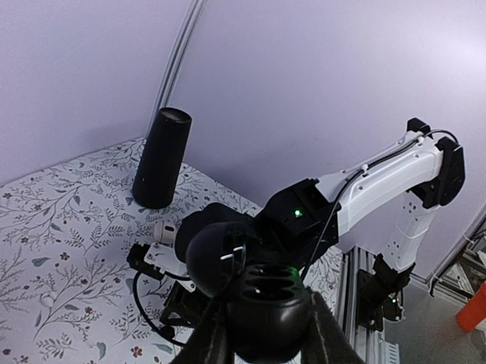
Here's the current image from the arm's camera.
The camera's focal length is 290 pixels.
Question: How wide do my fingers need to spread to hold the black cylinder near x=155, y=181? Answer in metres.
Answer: Close to 0.083 metres.

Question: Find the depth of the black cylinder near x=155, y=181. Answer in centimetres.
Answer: Depth: 56.2 centimetres.

